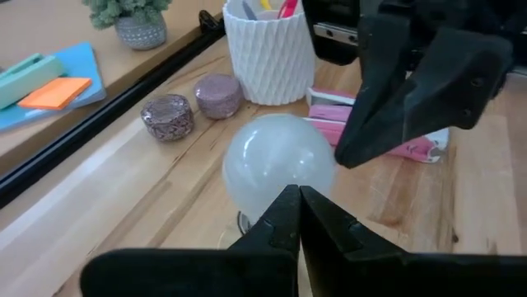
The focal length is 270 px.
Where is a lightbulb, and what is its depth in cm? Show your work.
Pixel: (278, 156)
Edge pixels: (224, 181), (328, 144)
Apparent size = sqrt((328 - 224)^2 + (181 - 144)^2) = 110 px
True size: about 5.7 cm
Distance from the camera = focal length * true size / apparent size = 270 * 5.7 / 110 = 14.0 cm
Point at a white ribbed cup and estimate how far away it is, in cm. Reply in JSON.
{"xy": [269, 41], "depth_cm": 31.0}
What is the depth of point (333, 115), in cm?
32.8
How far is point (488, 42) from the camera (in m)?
0.111
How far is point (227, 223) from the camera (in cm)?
26.6
